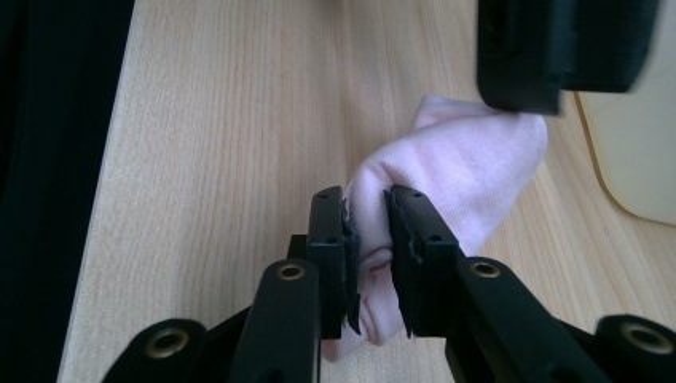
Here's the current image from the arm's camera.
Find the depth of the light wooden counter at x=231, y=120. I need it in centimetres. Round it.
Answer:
13 cm.
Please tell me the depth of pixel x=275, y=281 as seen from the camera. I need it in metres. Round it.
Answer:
Pixel x=275, y=281 sits about 0.06 m away.
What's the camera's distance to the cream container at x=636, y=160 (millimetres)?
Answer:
182 mm, roughly.
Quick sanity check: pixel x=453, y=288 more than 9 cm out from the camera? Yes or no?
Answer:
No
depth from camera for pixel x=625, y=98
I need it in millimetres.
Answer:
The depth is 191 mm.
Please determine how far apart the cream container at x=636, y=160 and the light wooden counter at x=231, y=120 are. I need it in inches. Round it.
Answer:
I'd say 8 in.
